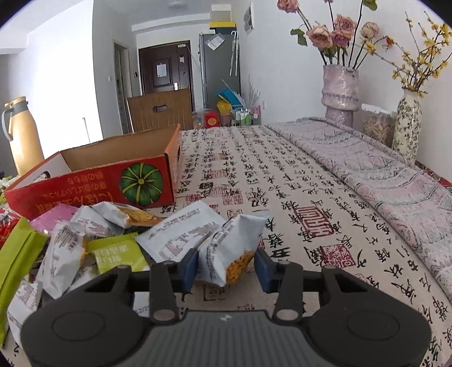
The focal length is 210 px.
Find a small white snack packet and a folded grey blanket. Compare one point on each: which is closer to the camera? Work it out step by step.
Small white snack packet: pixel (229, 248), depth ≈ 12.5 cm
Folded grey blanket: pixel (381, 175), depth ≈ 31.6 cm
Comparison: 12.5 < 31.6
Answer: small white snack packet
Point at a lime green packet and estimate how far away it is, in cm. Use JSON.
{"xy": [119, 254], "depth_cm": 16.0}
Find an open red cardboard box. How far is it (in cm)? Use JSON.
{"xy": [85, 189], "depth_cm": 23.4}
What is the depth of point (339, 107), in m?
0.539
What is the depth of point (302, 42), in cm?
48.6
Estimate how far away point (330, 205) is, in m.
0.249
